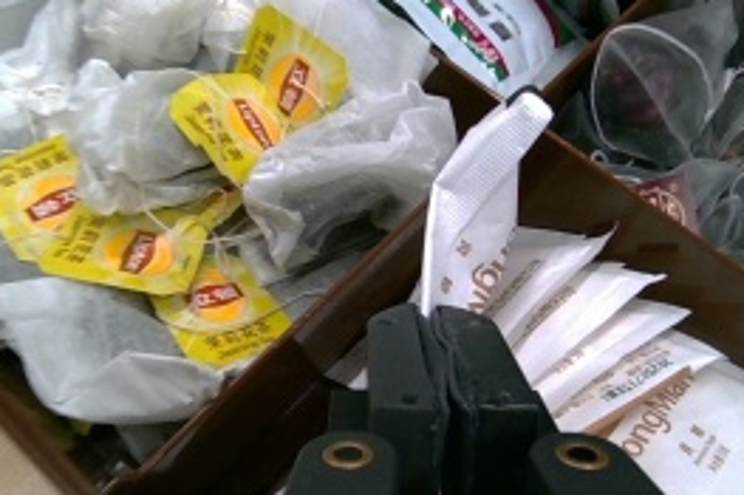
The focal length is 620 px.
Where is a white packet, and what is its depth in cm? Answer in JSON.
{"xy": [705, 434], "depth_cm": 13.7}
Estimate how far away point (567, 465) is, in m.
0.068
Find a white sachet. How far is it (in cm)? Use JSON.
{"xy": [674, 354], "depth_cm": 14.1}
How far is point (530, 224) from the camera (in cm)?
16.8
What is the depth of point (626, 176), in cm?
16.3
